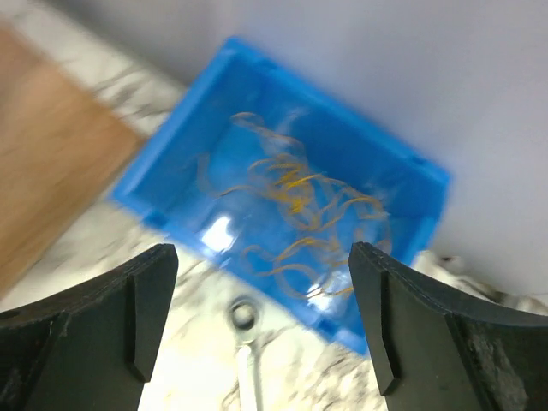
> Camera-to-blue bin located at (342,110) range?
25.4 centimetres.
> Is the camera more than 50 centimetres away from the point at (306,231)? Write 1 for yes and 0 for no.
0
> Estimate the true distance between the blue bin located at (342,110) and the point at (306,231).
13.3 centimetres.
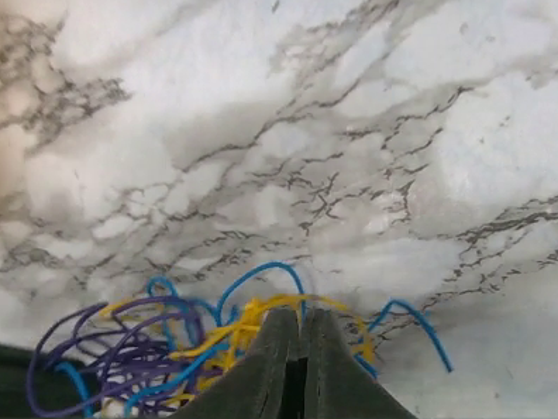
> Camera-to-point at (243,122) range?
23.2 centimetres.
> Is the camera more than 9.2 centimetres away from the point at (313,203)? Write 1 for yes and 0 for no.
1
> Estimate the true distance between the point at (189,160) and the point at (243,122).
3.1 centimetres.
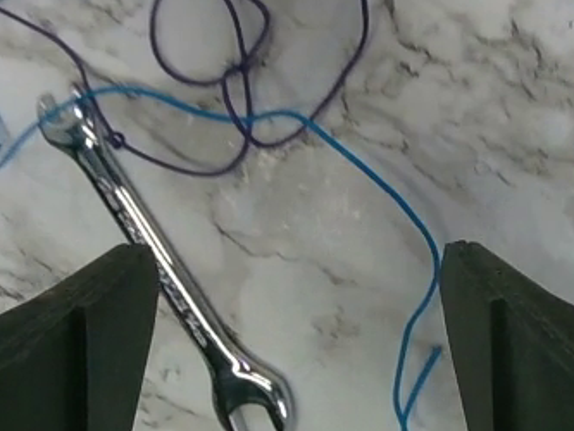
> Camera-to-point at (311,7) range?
21.3 centimetres.
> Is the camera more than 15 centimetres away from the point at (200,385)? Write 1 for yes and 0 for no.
1
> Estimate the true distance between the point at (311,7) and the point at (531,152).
8.2 centimetres.
